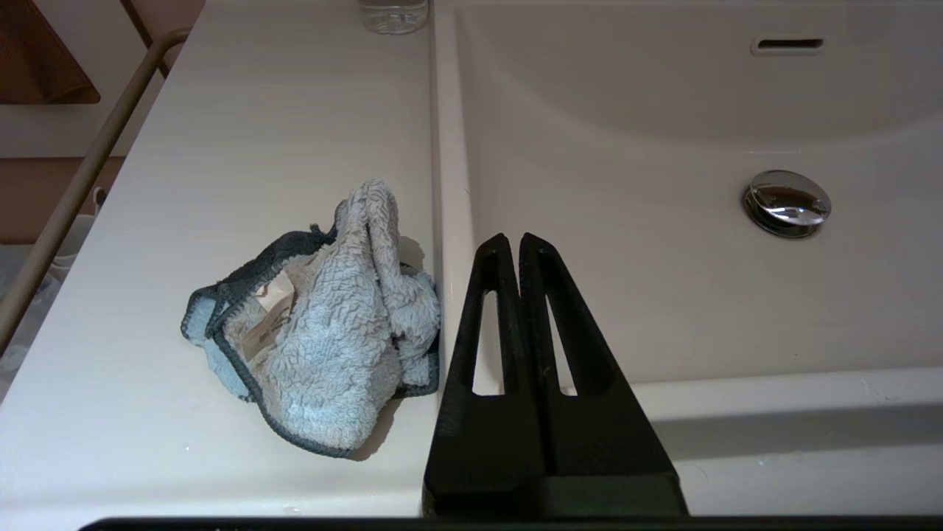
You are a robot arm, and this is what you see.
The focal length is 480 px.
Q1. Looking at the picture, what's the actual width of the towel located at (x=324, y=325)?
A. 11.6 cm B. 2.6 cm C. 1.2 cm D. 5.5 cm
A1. A

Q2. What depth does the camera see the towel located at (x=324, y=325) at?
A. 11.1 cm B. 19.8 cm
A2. B

